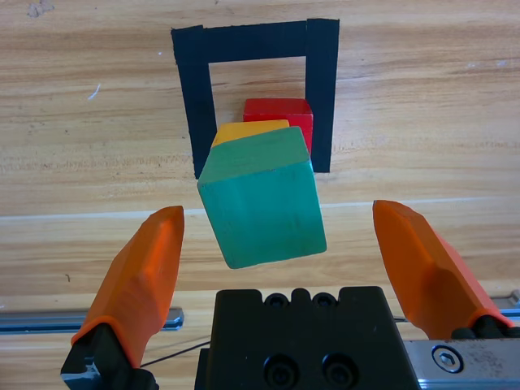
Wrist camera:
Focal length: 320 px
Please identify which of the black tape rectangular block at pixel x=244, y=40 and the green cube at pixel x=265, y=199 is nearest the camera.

the green cube

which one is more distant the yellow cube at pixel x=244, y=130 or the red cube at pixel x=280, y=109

the red cube

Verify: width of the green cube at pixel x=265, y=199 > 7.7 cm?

nope

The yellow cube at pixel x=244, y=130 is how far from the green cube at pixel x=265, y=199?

approximately 5.3 cm

